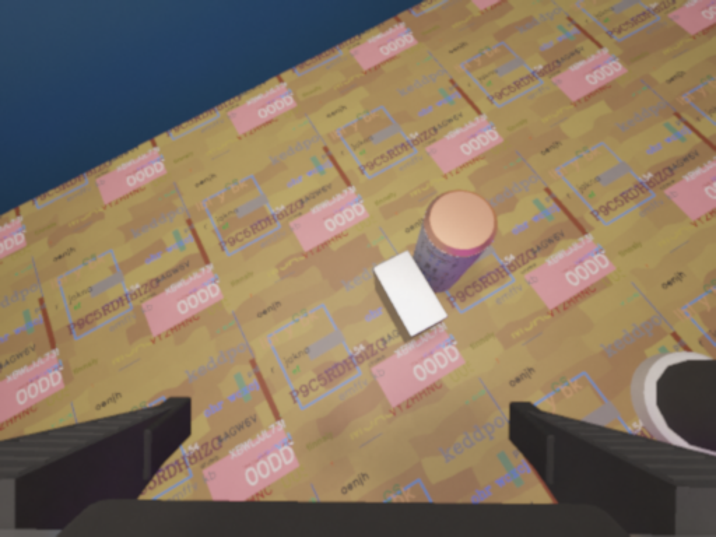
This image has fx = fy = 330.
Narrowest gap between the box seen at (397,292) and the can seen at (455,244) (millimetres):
7 mm
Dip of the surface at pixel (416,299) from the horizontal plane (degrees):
0°
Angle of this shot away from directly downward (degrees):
17°
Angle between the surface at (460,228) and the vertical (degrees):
90°
